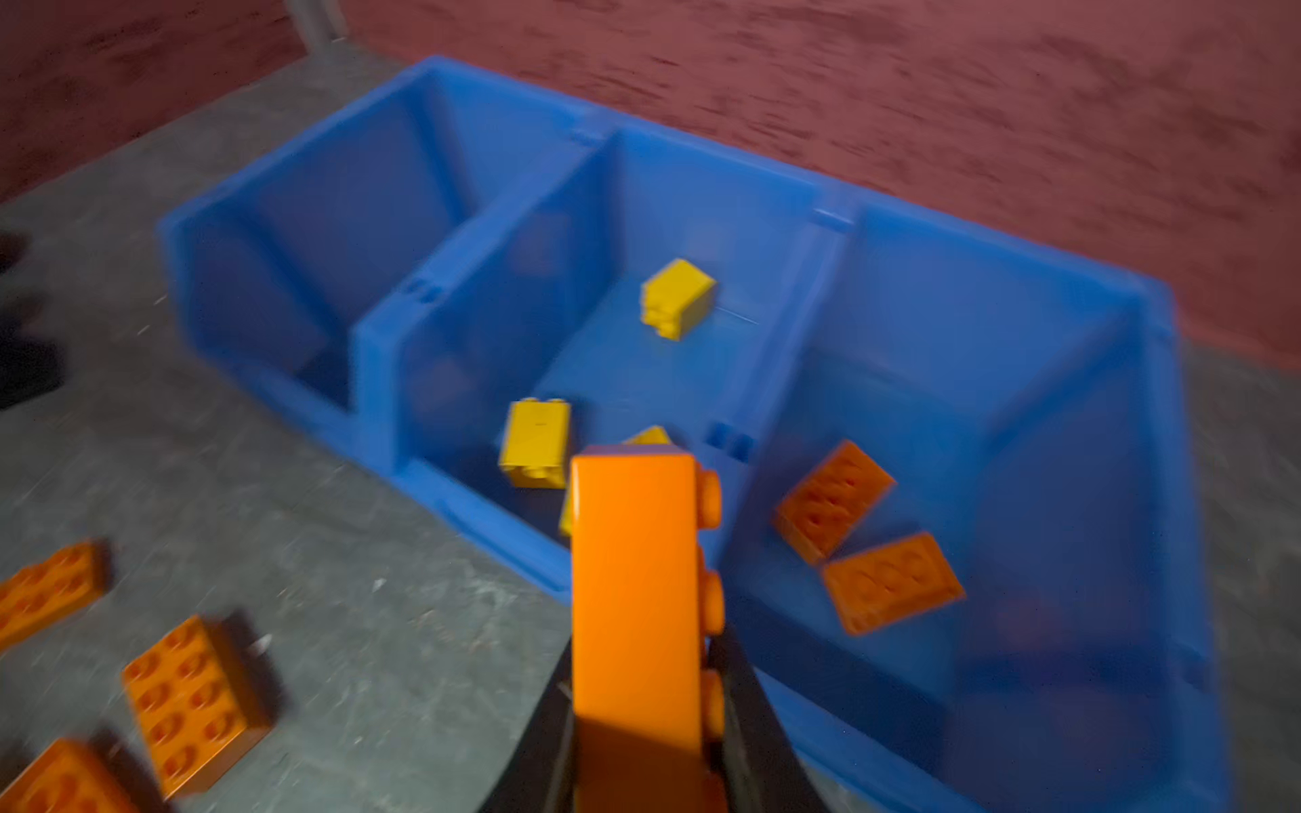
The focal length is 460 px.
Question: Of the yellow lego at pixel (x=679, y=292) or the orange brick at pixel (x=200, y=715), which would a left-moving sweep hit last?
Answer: The orange brick.

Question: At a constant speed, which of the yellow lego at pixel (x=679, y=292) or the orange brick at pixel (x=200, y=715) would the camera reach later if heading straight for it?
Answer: The yellow lego.

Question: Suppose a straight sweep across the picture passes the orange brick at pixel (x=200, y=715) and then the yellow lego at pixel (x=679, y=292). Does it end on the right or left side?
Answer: Right.

